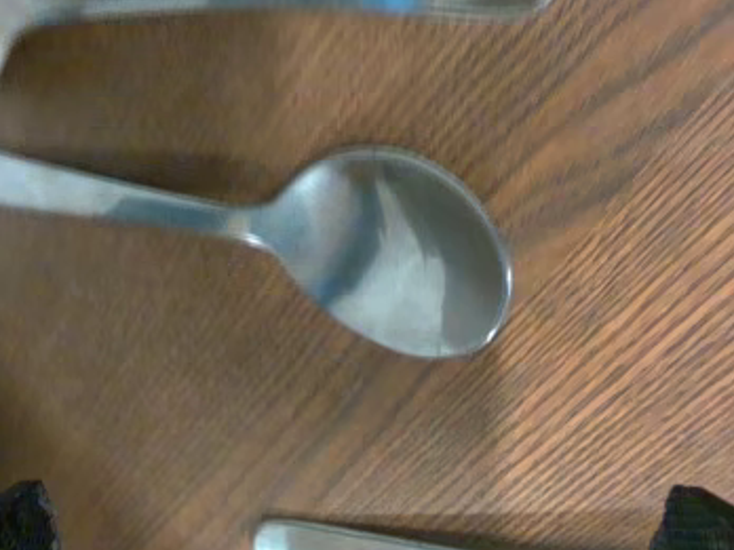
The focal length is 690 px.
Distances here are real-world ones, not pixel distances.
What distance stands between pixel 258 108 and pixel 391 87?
0.035 m

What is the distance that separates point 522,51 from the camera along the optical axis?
0.446 ft

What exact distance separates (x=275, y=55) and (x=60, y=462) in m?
0.153

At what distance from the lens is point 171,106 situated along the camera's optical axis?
0.568 feet

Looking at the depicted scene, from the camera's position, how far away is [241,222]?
172mm

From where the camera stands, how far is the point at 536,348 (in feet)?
0.488

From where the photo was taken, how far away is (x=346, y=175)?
149 millimetres

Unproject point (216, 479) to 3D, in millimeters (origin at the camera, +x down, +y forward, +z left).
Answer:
(59, 196, 43)

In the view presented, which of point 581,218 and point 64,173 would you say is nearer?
point 581,218

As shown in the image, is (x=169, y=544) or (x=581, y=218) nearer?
(x=581, y=218)

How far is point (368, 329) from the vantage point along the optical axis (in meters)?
0.152

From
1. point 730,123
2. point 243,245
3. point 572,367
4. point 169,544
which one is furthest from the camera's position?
point 169,544

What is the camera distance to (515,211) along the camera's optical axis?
14.4 centimetres

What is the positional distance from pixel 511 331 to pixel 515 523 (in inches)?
1.84

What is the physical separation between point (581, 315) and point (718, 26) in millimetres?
60

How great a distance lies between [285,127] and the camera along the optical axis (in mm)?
161

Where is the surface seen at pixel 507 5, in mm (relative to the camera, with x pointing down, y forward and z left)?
(-54, 135, -28)

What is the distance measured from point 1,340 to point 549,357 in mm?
176

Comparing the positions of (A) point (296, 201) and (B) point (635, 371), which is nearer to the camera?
(B) point (635, 371)

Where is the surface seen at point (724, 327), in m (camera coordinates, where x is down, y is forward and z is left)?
(0.010, 0.133, -0.069)

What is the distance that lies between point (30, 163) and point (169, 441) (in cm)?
9.1

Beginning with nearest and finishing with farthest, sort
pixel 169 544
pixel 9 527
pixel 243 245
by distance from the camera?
pixel 9 527 → pixel 243 245 → pixel 169 544

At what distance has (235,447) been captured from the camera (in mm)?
191
